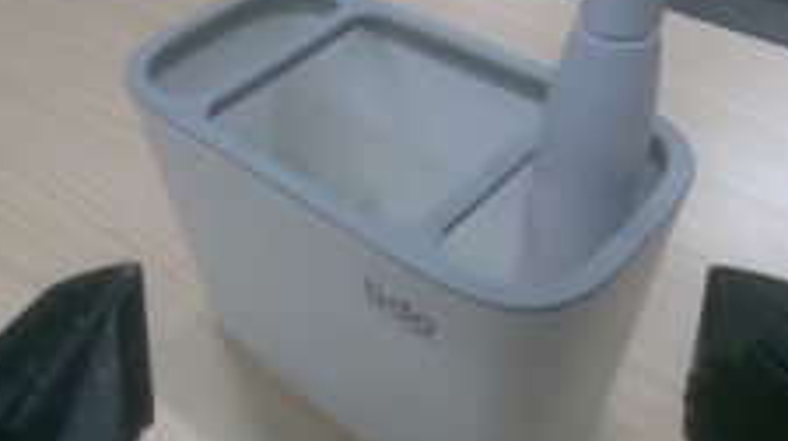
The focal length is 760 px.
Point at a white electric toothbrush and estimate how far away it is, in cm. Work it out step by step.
Location: (590, 159)
Endpoints: (565, 49), (657, 70)
Apparent span = sqrt((657 - 565)^2 + (70 - 49)^2) = 94 px
Real span: about 1.8 cm
Depth = focal length * real span / apparent span = 760 * 1.8 / 94 = 14.6 cm
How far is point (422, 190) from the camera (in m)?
0.267
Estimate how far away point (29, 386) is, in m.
0.069
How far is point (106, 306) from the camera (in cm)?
8.6
